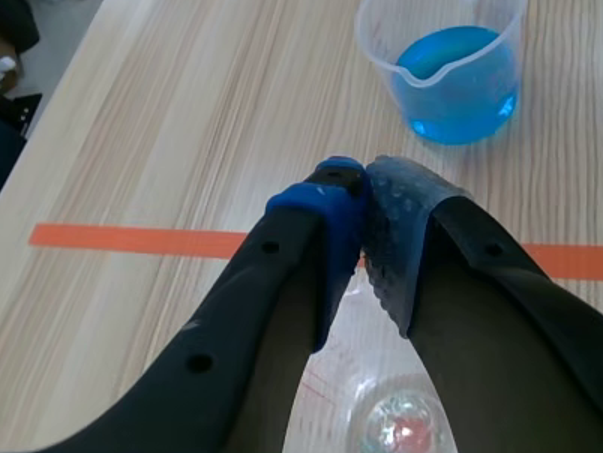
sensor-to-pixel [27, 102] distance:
77.0 in
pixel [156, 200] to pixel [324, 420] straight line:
8.6 in
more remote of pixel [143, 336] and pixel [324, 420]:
Pixel [143, 336]
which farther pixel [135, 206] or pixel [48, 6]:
Pixel [48, 6]
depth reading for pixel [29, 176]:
20.6 in
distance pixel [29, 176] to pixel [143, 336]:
8.8 in
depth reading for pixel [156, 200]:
17.7 in
